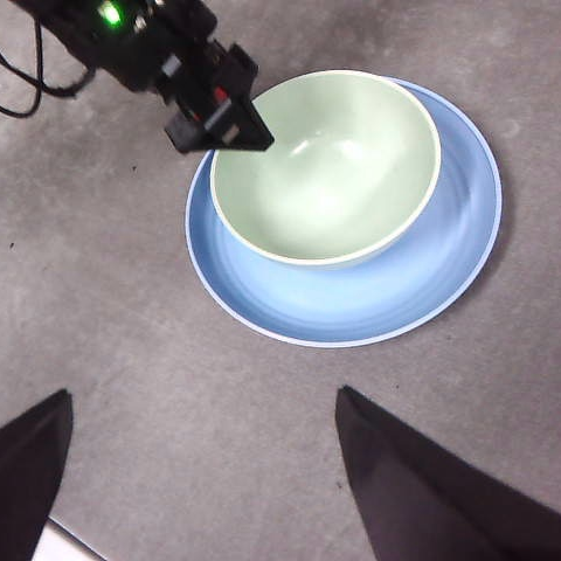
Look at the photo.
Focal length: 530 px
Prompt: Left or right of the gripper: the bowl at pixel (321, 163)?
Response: right

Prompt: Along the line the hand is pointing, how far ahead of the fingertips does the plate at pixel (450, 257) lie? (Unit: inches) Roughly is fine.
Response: 8

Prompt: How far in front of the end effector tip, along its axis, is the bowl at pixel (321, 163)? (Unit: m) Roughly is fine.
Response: 0.29

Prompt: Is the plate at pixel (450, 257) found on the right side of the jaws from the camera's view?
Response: Yep

